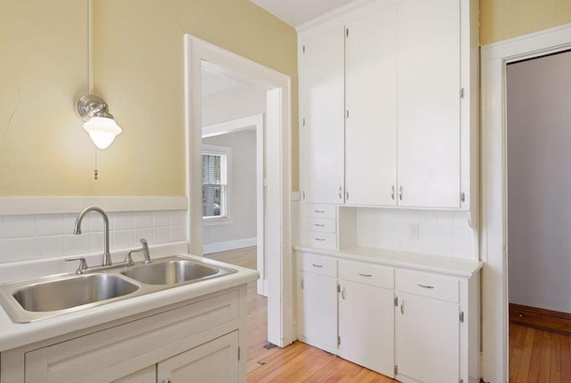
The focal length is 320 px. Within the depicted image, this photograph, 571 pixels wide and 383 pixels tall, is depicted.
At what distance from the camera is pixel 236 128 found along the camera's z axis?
3.97 meters

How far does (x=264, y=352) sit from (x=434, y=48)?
8.31 ft

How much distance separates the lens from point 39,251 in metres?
1.42

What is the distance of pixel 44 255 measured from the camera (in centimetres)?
143

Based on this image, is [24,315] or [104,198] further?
[104,198]

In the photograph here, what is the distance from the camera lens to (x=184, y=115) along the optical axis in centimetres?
196

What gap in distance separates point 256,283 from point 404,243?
7.66ft

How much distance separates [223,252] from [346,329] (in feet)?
14.0

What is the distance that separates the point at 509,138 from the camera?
134 inches

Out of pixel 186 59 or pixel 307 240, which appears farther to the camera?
pixel 307 240

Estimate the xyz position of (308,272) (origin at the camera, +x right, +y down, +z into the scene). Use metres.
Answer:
(0.19, 0.67, 2.68)

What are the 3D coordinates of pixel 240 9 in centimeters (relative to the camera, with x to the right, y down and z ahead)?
(-33, -133, 235)

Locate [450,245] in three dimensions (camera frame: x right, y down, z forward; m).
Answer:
(1.19, 0.39, 2.34)

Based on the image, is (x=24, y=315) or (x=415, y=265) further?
(x=415, y=265)

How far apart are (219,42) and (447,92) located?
154 centimetres

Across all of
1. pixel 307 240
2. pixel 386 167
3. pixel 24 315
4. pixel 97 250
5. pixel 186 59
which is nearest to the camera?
pixel 24 315

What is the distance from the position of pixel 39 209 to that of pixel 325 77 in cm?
213

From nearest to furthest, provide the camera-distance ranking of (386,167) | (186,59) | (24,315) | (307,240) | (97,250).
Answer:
(24,315) < (97,250) < (186,59) < (386,167) < (307,240)

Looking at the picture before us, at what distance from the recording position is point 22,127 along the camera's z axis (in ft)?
4.55

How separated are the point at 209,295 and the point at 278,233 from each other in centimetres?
139

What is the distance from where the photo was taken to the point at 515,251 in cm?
338

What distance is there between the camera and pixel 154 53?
1827mm

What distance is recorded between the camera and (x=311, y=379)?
2201 millimetres
